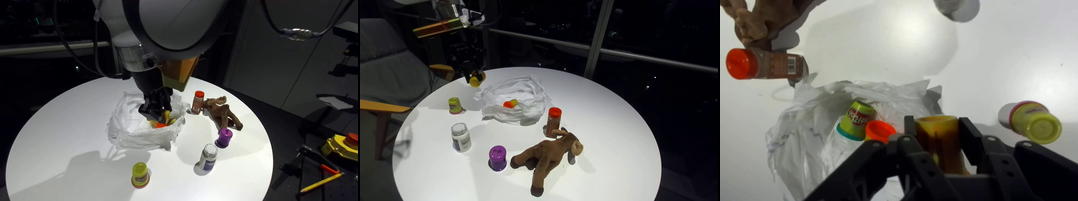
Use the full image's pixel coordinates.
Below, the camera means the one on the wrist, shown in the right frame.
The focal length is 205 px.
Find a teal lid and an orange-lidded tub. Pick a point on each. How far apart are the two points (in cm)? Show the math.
Teal lid: pixel (848, 134), depth: about 32.3 cm
Orange-lidded tub: pixel (880, 130), depth: about 32.9 cm
Offset across the image: about 5.0 cm
Depth offset = 32.9 - 32.3 = 0.6 cm
Distance = sqrt(offset across the image^2 + depth offset^2) = sqrt(5.0^2 + 0.6^2) = 5.0 cm
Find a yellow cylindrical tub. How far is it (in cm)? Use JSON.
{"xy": [940, 145], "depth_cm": 14.7}
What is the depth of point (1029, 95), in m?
0.288
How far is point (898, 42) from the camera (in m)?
0.328
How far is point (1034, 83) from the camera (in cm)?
28.4
